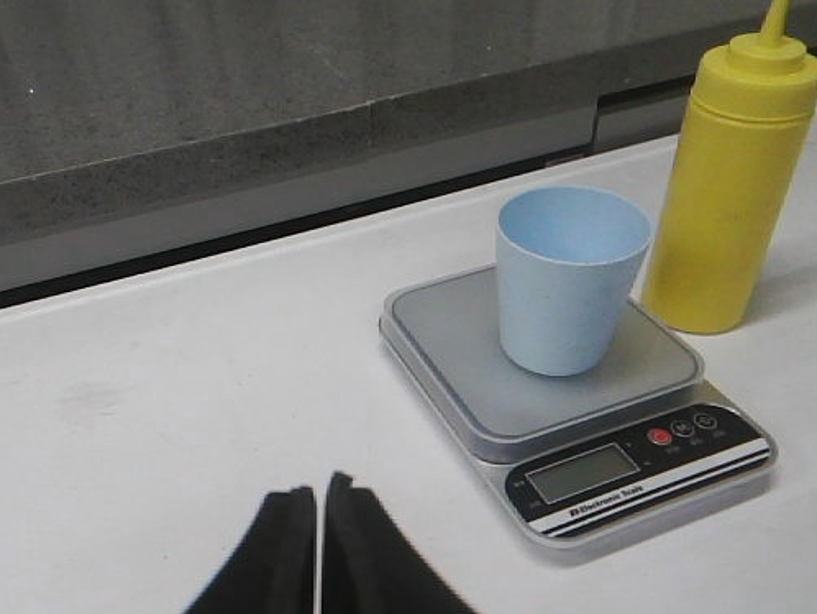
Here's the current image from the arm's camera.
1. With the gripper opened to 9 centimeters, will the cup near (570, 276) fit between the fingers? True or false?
True
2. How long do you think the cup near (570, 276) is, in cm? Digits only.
10
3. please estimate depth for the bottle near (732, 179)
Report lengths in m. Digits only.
0.44
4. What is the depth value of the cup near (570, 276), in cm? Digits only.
39
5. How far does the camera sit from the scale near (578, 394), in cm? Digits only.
43
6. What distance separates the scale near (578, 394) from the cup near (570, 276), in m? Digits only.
0.08
